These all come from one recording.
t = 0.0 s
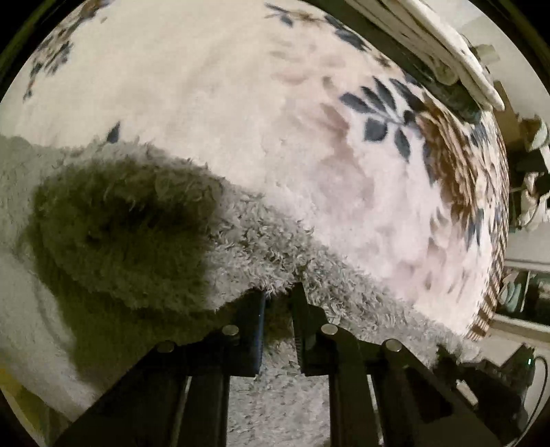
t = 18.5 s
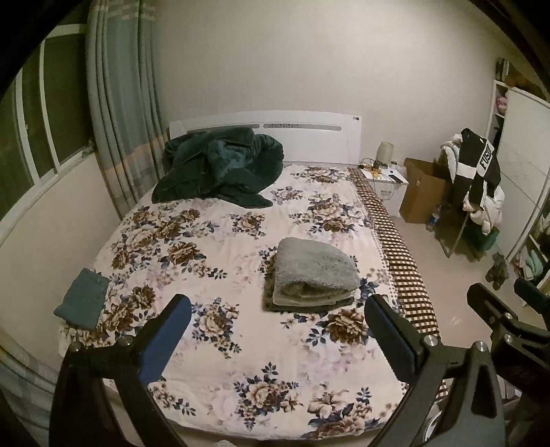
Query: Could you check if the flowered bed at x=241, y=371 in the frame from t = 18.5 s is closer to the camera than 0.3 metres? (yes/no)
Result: No.
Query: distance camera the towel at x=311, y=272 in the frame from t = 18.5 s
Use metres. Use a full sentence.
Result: The picture puts the towel at x=311, y=272 in the frame from t = 18.5 s at a depth of 0.677 metres.
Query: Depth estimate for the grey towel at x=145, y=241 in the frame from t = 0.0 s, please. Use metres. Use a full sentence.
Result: The z-distance from the camera to the grey towel at x=145, y=241 in the frame from t = 0.0 s is 0.091 metres.
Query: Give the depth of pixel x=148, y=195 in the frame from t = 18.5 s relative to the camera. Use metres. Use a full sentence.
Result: Along the camera's viewing axis, pixel x=148, y=195 in the frame from t = 18.5 s is 1.360 metres out.
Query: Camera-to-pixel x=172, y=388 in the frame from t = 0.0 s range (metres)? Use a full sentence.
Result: The z-distance from the camera to pixel x=172, y=388 in the frame from t = 0.0 s is 0.049 metres.
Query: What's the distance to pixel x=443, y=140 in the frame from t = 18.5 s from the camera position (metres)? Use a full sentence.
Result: Pixel x=443, y=140 in the frame from t = 18.5 s sits 1.627 metres from the camera.
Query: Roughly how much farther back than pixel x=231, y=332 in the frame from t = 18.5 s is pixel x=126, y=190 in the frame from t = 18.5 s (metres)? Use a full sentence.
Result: The camera's distance to pixel x=126, y=190 in the frame from t = 18.5 s is greater than its distance to pixel x=231, y=332 in the frame from t = 18.5 s by 0.612 metres.
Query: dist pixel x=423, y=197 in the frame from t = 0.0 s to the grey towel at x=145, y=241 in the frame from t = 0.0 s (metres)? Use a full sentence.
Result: Measured in 3D, the distance from pixel x=423, y=197 in the frame from t = 0.0 s to the grey towel at x=145, y=241 in the frame from t = 0.0 s is 0.210 metres.
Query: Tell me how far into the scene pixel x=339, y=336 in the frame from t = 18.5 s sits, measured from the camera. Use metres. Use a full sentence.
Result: Measured from the camera, pixel x=339, y=336 in the frame from t = 18.5 s is 0.644 metres away.
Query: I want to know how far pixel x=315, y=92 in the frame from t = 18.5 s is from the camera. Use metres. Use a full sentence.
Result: The distance from the camera to pixel x=315, y=92 in the frame from t = 18.5 s comes out to 1.511 metres.
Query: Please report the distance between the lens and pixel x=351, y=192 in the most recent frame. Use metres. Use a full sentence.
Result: By my estimate, pixel x=351, y=192 in the most recent frame is 1.396 metres from the camera.
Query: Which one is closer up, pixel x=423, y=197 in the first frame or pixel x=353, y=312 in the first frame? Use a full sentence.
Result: Between pixel x=423, y=197 in the first frame and pixel x=353, y=312 in the first frame, the lens is nearest to pixel x=353, y=312 in the first frame.
